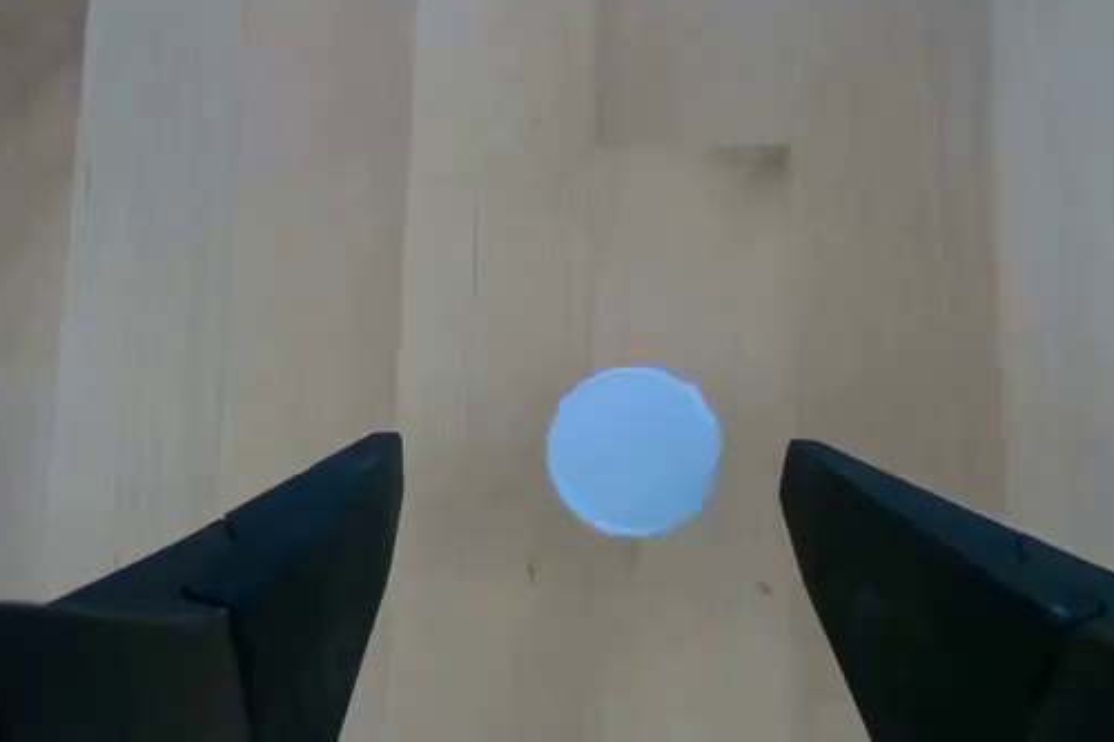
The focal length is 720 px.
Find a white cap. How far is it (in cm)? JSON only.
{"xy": [636, 431], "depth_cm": 11.3}
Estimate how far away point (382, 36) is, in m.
0.19
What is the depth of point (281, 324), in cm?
18.3
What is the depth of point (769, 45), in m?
0.18
